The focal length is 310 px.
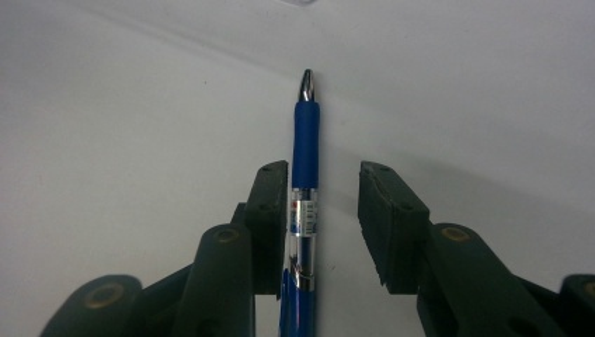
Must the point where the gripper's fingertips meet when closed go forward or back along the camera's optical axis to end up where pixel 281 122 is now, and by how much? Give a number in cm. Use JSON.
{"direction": "forward", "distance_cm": 3.4}

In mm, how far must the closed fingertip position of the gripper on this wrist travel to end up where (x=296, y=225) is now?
30

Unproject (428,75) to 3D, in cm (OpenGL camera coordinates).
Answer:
(5.6, 4.0, -13.0)

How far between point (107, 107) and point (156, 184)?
0.056 meters

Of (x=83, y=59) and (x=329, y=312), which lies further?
(x=83, y=59)

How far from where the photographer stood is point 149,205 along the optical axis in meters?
0.162

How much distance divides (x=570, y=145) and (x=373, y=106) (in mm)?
76

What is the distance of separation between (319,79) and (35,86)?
0.585 feet

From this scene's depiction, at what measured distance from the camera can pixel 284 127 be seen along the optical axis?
145 mm

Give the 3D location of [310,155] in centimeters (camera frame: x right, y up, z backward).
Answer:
(0.6, 0.6, -13.5)

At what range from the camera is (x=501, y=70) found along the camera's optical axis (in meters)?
0.123

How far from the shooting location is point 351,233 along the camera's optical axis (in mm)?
135

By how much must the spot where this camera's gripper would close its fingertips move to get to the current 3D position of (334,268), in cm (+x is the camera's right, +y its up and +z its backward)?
(0.8, -3.9, -2.4)

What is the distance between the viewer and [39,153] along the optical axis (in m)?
0.184

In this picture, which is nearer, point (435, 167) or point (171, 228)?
point (435, 167)

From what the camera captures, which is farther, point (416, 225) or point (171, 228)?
point (171, 228)

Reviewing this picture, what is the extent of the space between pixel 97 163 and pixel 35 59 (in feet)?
0.274

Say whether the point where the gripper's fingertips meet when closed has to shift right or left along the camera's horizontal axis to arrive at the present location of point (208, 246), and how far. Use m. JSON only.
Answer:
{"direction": "left", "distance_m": 0.028}

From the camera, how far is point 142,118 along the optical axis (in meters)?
0.166

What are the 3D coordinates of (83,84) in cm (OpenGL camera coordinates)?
(-12.6, 4.9, -17.8)

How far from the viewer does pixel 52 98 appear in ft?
0.602

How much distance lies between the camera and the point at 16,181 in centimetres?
18.7

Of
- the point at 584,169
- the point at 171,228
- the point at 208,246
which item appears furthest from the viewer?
the point at 171,228

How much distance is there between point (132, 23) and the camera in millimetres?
172

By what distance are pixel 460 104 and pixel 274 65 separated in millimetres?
86

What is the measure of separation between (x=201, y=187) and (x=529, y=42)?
0.157m

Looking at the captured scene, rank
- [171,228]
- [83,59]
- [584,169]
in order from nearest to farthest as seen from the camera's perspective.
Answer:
[584,169] → [171,228] → [83,59]
